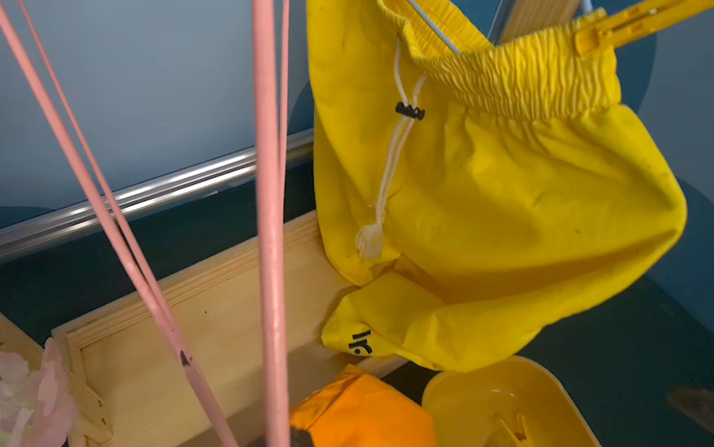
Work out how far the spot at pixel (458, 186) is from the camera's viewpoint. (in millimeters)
328mm
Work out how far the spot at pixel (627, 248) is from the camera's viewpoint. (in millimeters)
253mm
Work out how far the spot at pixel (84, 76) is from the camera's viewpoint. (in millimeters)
414mm
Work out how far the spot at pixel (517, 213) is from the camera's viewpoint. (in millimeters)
294mm
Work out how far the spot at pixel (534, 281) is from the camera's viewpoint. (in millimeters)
320mm
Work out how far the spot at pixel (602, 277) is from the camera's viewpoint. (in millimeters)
266mm
